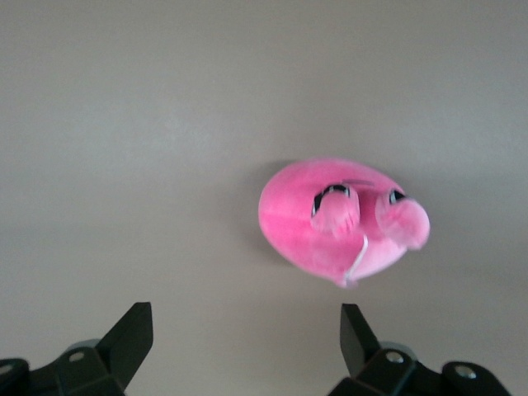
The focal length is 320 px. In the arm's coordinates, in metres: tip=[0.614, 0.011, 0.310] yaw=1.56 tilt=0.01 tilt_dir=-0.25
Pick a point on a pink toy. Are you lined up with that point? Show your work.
Pink toy: pixel (334, 214)
Spot straight below the gripper: (260, 225)
Gap right in the picture ≈ 0.071 m
Gap up in the picture ≈ 0.037 m
Picture right, in the arm's axes = (cos(yaw), sin(yaw)) = (cos(1.56), sin(1.56)) = (0.011, 1.000)
Picture up, in the arm's axes = (-sin(yaw), cos(yaw)) = (-1.000, 0.011)
Move = gap right * picture right + gap up * picture up = 0.071 * (0.011, 1.000) + 0.037 * (-1.000, 0.011) = (-0.036, 0.071) m
Target = tip + move = (0.614, 0.011) + (-0.036, 0.071) = (0.578, 0.082) m
Distance to move = sqrt((-0.036)^2 + 0.071^2) = 0.080 m
Lined up (within 0.02 m)? 0.080 >= 0.02, so no
